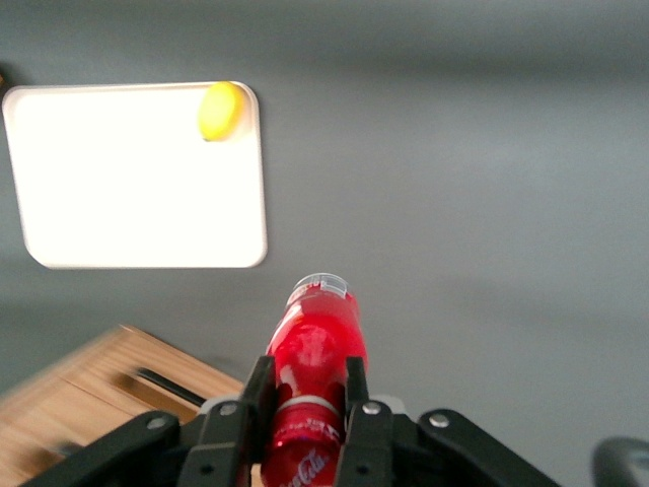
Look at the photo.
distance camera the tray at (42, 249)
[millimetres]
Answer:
That's 602 millimetres.
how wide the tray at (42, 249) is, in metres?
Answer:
Close to 0.266 metres.
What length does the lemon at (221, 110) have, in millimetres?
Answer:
It's 82 millimetres long.
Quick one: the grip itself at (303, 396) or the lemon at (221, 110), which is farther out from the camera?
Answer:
The farther one is the lemon.
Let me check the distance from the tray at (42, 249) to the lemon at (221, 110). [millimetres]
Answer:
Around 371 millimetres, point to point.
